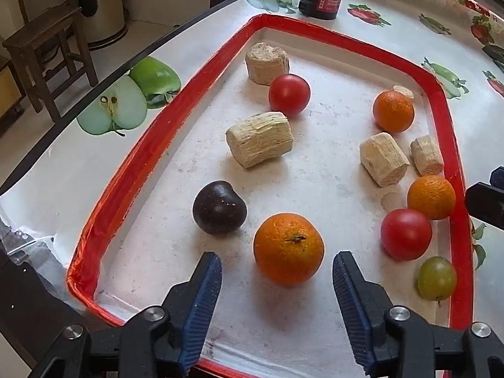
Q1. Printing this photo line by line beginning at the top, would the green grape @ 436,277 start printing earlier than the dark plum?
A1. no

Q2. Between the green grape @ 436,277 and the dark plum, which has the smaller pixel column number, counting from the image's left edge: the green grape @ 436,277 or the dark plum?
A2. the dark plum

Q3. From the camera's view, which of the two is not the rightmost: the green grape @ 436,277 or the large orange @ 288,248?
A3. the large orange

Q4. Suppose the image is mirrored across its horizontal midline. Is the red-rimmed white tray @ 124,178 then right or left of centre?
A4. left

